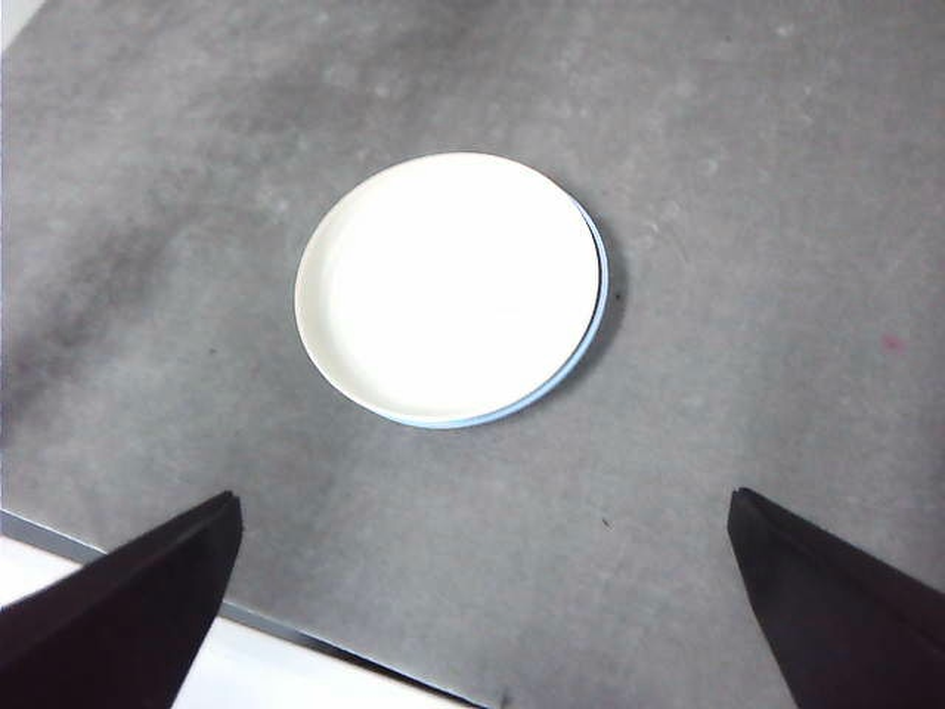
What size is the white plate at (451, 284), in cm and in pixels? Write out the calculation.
True size ≈ 19.9 cm
Opposite edges: (346, 394), (555, 185)
Size in pixels = √((555 - 346)² + (394 - 185)²) = 296 px
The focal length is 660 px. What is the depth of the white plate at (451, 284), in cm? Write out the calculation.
Distance from the camera = focal length · true size / size in pixels = 660 · 19.9 / 296 = 44.4 cm
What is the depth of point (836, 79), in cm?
47.6
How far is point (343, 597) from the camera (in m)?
0.393
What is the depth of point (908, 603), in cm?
8.1
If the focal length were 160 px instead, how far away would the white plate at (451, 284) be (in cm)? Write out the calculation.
Distance from the camera = focal length · true size / size in pixels = 160 · 19.9 / 296 = 10.8 cm
